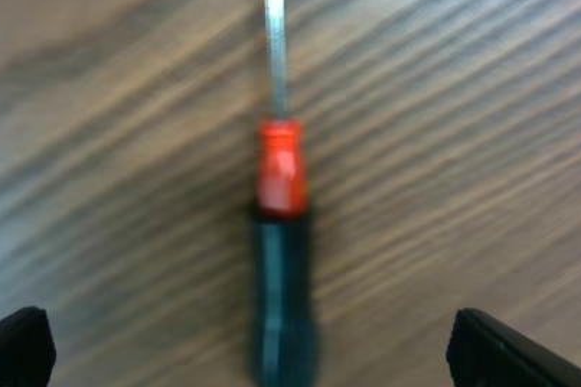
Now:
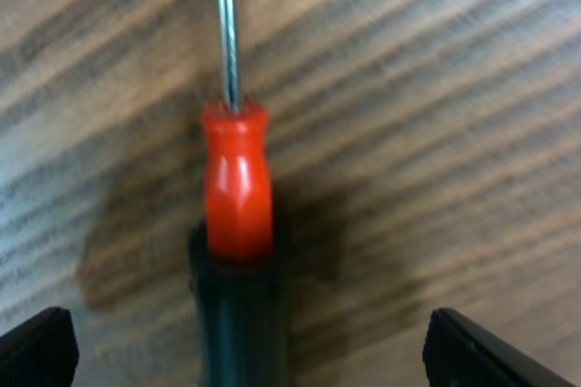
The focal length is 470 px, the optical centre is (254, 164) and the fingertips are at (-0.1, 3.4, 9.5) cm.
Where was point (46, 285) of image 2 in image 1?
[137, 258]
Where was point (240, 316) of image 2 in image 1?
[287, 244]
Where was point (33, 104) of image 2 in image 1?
[147, 125]
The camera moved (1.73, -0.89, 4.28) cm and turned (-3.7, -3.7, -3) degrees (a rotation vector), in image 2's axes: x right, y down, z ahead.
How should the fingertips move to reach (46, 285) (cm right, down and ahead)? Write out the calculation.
Match in image 1: (137, 258)
Lens distortion: small
Without the rotation = (137, 258) rotated by (3.7, 3.7, 3) degrees = (166, 220)
Parallax in x = 166 - 46 = 120 px
Pixels from centre = 166 - 254 = -88 px
Depth = (focal length × move right - pixels from centre × move ahead) / parallax = (470 × 1.73 - (-88) × 4.28) / 120 = (813.1 - (-376.64)) / 120 = 1189.74 / 120 = 9.9 cm
Right of the camera = (x - centre x) × depth / focal length = (46 - 254) × 9.9 / 470 = -4.4 cm
Down from the camera = (y - centre y) × depth / focal length = (285 - 164) × 9.9 / 470 = 2.5 cm
Offset = (right, down, depth) - fingertips = (-4.4, 2.5, 9.9) - (-0.1, 3.4, 9.5) = (-4.3, -0.9, 0.4) cm
Is that point where the fingertips would close? maybe
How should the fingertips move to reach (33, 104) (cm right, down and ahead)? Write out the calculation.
Match in image 1: (147, 125)
Lens distortion: small
Without the rotation = (147, 125) rotated by (3.7, 3.7, 3) degrees = (181, 90)
Parallax in x = 181 - 33 = 148 px
Pixels from centre = 181 - 254 = -73 px
Depth = (focal length × move right - pixels from centre × move ahead) / parallax = (470 × 1.73 - (-73) × 4.28) / 148 = (813.1 - (-312.44)) / 148 = 1125.54 / 148 = 7.6 cm
Right of the camera = (x - centre x) × depth / focal length = (33 - 254) × 7.6 / 470 = -3.6 cm
Down from the camera = (y - centre y) × depth / focal length = (104 - 164) × 7.6 / 470 = -1.0 cm
Offset = (right, down, depth) - fingertips = (-3.6, -1.0, 7.6) - (-0.1, 3.4, 9.5) = (-3.5, -4.4, -1.9) cm
Is that point where the fingertips would close? no
